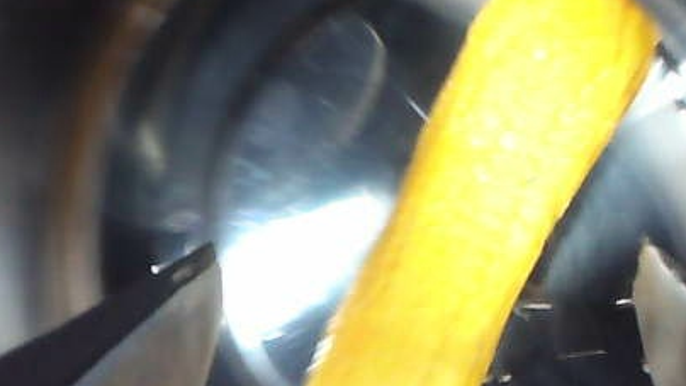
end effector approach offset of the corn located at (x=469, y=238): 12 millimeters.
